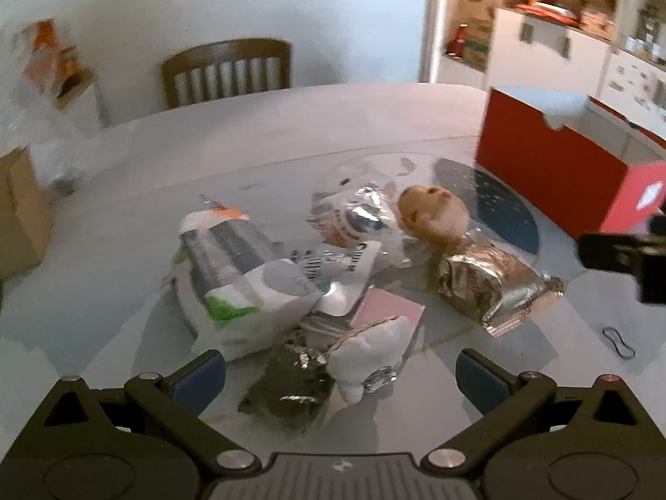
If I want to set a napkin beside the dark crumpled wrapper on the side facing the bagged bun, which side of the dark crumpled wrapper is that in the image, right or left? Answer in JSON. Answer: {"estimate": "right"}
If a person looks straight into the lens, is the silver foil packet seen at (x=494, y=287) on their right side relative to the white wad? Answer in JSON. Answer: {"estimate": "no"}
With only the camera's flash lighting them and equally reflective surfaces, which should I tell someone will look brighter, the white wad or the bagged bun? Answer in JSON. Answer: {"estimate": "the white wad"}
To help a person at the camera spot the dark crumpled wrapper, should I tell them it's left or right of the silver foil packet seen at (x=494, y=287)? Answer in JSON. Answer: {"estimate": "left"}
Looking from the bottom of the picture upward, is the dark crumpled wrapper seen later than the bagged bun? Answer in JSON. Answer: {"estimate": "no"}
